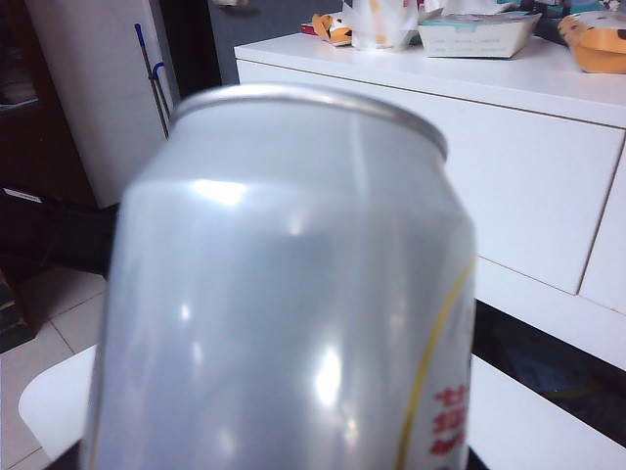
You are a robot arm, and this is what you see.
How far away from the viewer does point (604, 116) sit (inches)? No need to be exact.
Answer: About 16 in
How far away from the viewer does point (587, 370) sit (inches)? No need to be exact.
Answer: About 21 in
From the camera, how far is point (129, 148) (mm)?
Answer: About 2244 mm
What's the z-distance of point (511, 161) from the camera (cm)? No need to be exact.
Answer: About 48 cm
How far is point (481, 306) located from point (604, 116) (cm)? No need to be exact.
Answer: About 29 cm
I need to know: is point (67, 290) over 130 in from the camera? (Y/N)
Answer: N
